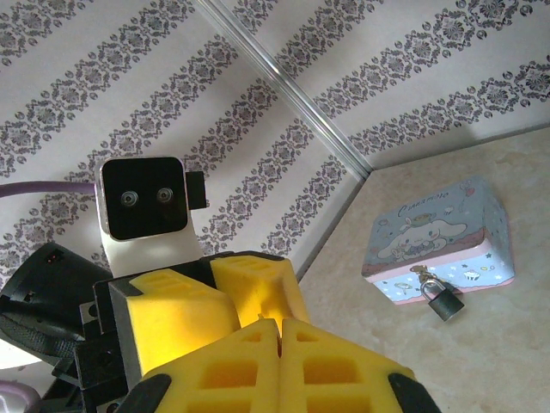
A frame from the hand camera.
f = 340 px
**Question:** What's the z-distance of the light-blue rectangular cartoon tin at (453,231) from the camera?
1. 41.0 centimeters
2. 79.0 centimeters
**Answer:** 1

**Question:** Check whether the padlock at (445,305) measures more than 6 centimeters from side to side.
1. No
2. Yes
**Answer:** 1

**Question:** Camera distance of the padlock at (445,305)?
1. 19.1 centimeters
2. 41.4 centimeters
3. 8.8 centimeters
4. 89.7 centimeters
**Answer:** 2

